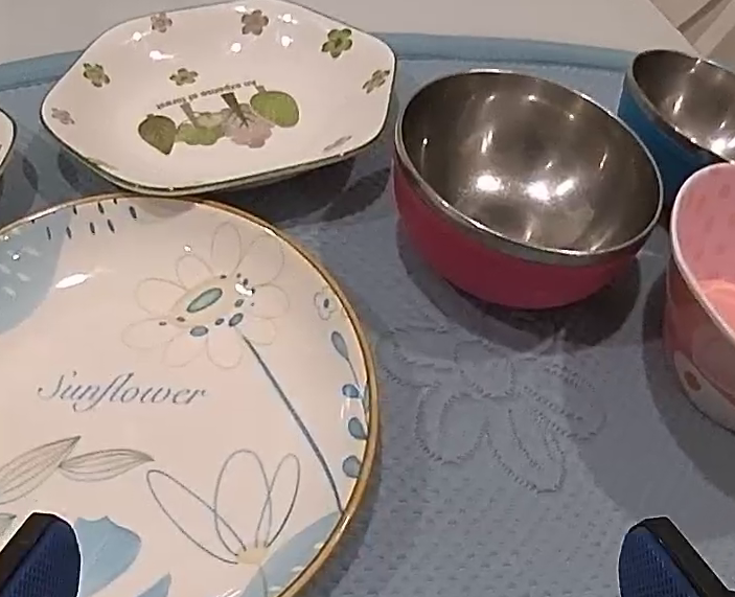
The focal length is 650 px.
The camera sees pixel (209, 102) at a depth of 0.343 meters.
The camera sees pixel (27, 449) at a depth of 0.214 meters.
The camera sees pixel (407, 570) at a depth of 0.209 meters.
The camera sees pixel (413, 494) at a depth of 0.226 meters.
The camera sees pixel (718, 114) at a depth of 0.335 meters.
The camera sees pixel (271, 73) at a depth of 0.363 meters.
